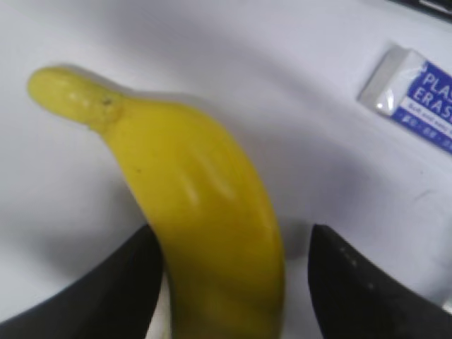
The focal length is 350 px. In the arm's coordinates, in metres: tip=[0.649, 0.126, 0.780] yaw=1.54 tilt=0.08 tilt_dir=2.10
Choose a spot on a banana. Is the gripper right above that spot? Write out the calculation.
Banana: at (197, 212)
Going straight down, the gripper lands at: (232, 248)
Error right in the picture ≈ -0.012 m
Error up in the picture ≈ 0.022 m
Picture right, in the arm's axes = (cos(yaw), sin(yaw)) = (cos(1.54), sin(1.54)) = (0.031, 1.000)
Picture up, in the arm's axes = (-sin(yaw), cos(yaw)) = (-1.000, 0.031)
Move = error right * picture right + error up * picture up = -0.012 * (0.031, 1.000) + 0.022 * (-1.000, 0.031) = (-0.022, -0.011) m
Goal = tip + move = (0.649, 0.126) + (-0.022, -0.011) = (0.627, 0.115) m
Length of the move = sqrt((-0.022)^2 + (-0.011)^2) = 0.025 m
Lined up (within 0.02 m)? 0.025 >= 0.02, so no
